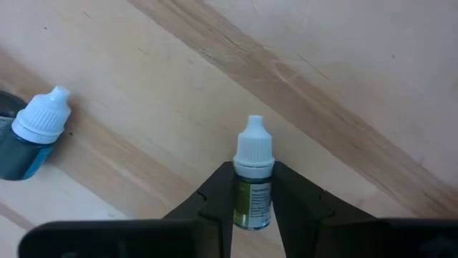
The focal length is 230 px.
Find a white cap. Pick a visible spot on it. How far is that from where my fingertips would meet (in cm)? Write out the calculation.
Where the fingertips would meet: at (252, 169), depth ≈ 10.9 cm
White cap: at (40, 120), depth ≈ 10.0 cm
Ahead = object depth - fingertip depth = 10.0 - 10.9 = -0.9 cm
Right of the fingertips ≈ -9.3 cm
Down from the fingertips ≈ -2.3 cm
Distance = √(ahead² + right² + down²) = √((-0.9)² + (-9.3)² + (-2.3)²) = 9.6 cm
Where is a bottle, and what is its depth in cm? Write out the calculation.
Pixel: (253, 158)
Edge pixels: (254, 115), (254, 230)
Size in pixels = 230 - 115 = 115 px
Real size ≈ 4.8 cm
Depth = focal length · real size / size in pixels = 230 · 4.8 / 115 = 9.6 cm
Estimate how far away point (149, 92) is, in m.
0.108
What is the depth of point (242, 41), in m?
0.101
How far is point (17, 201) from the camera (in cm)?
12.4
